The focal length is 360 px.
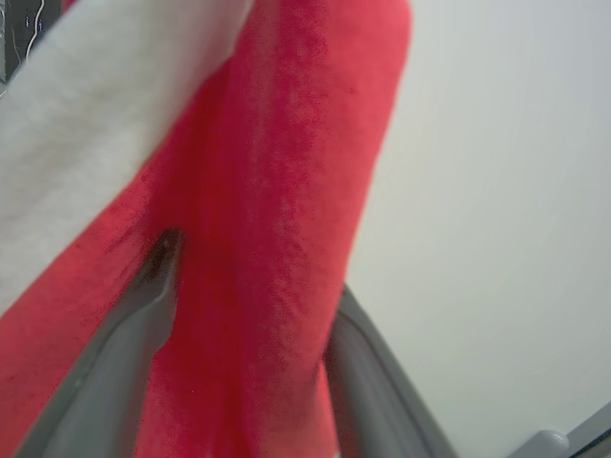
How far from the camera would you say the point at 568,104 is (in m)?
0.465

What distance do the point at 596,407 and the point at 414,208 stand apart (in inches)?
14.63

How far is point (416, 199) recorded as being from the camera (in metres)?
0.567

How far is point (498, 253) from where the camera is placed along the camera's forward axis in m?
0.544

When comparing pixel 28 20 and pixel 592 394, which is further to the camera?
pixel 28 20

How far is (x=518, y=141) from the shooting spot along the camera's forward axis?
1.629ft

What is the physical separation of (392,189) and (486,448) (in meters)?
0.459

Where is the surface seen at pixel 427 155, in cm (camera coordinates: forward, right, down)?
(54.3, 17.2, -10.4)

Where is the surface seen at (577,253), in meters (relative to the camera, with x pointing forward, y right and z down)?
(0.507, 0.343, 0.031)

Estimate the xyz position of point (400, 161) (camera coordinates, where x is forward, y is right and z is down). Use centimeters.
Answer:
(56.0, 13.8, -10.1)

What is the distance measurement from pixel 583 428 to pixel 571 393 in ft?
0.202

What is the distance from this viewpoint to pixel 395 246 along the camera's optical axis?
1.969 feet

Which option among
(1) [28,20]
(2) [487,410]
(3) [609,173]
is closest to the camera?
(3) [609,173]

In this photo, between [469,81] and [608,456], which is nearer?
[469,81]

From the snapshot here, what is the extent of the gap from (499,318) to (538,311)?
0.159 ft

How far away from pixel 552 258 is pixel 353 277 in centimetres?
27.6

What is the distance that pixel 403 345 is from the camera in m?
0.644

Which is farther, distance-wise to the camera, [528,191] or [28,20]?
[28,20]

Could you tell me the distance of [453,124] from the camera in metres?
0.519

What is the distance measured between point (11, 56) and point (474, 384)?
1.816 metres

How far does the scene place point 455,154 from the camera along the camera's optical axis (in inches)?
20.80

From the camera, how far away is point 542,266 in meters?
0.528

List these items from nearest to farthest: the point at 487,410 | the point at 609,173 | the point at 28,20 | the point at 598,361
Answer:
the point at 609,173
the point at 598,361
the point at 487,410
the point at 28,20
